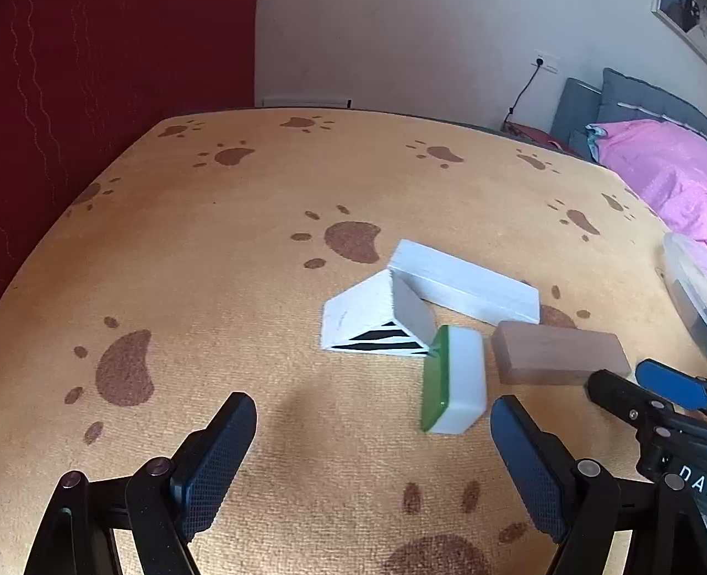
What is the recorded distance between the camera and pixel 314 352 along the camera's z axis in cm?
15.5

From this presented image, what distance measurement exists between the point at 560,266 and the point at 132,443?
28.8cm

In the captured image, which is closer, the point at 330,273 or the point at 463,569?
the point at 463,569

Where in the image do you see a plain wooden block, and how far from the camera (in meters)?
[559, 360], 0.145 meters

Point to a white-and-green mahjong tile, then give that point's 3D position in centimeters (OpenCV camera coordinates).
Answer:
[454,380], at (3.8, 3.5, 12.0)

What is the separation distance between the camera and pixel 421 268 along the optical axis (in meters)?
0.18

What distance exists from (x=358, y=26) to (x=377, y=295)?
59.53 inches

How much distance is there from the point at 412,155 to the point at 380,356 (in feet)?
0.80

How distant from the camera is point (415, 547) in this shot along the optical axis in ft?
0.32

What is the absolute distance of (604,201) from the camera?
344 mm

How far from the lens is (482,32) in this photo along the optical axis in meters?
1.15

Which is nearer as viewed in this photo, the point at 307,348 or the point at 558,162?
the point at 307,348

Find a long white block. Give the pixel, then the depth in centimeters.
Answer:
[465, 283], 17.6 centimeters

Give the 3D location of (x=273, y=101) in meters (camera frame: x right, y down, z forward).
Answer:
(-0.375, -0.856, 1.373)

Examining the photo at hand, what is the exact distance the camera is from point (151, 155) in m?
0.30

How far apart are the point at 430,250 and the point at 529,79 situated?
1713mm

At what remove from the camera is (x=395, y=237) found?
0.22 meters

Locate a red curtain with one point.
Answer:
(68, 68)

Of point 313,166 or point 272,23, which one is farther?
point 272,23

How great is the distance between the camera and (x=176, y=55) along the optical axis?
44.3 centimetres

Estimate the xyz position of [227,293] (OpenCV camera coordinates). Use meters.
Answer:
(-0.068, 0.003, 0.175)
